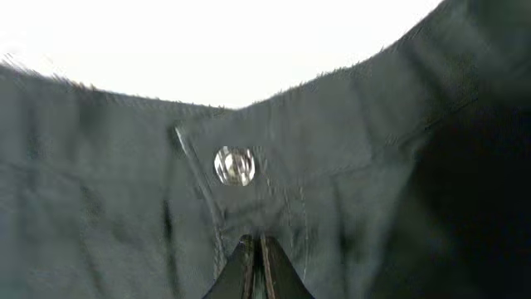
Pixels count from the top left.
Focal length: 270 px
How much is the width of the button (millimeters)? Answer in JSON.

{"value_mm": 18}

